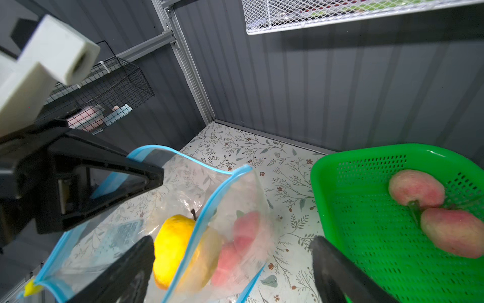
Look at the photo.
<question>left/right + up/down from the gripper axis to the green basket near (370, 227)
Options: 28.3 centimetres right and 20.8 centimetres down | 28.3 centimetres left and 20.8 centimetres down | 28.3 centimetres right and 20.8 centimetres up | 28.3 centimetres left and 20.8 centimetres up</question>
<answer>28.3 centimetres right and 20.8 centimetres down</answer>
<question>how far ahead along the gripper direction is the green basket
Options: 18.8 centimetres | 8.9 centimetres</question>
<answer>18.8 centimetres</answer>
